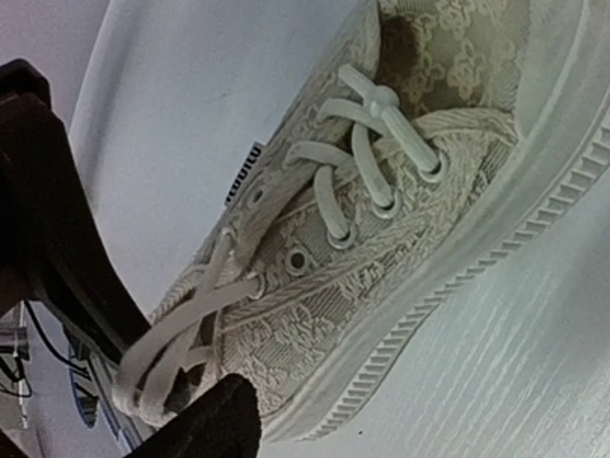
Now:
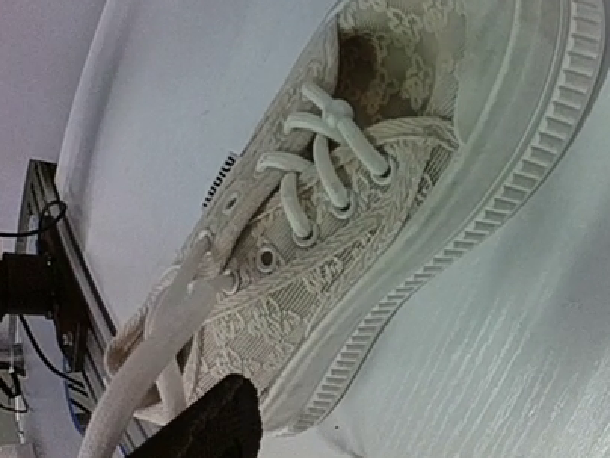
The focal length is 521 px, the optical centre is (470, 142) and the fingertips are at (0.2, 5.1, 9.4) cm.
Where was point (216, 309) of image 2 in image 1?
[239, 315]
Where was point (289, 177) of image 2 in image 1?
[323, 171]
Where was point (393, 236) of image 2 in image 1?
[441, 238]
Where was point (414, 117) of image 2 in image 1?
[468, 108]
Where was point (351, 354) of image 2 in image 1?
[380, 358]
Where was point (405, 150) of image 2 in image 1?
[458, 144]
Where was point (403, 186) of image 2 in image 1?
[456, 184]
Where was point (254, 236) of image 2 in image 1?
[283, 236]
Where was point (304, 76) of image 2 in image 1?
[339, 59]
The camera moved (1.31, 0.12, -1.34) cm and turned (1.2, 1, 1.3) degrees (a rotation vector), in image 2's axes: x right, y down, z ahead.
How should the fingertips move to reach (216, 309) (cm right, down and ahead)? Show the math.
Match in image 1: (239, 315)
Lens distortion: too large to triangulate
Depth by eye ~ 15.1 cm
Right of the camera ~ -8.3 cm
Down from the camera ~ 5.5 cm
Offset = (right, down, depth) - fingertips = (-8.3, 5.5, 15.1) - (0.2, 5.1, 9.4) = (-8.5, 0.4, 5.7) cm
If I closed now, would that point be between the fingertips? no
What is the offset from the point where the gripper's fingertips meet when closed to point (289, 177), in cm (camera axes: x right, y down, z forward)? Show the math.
Match in image 1: (323, 171)
Lens distortion: too large to triangulate
Depth by eye ~ 15.7 cm
Right of the camera ~ -5.7 cm
Down from the camera ~ 1.1 cm
Offset = (right, down, depth) - fingertips = (-5.7, 1.1, 15.7) - (0.2, 5.1, 9.4) = (-5.9, -4.0, 6.3) cm
If I closed now, would that point be between the fingertips? no
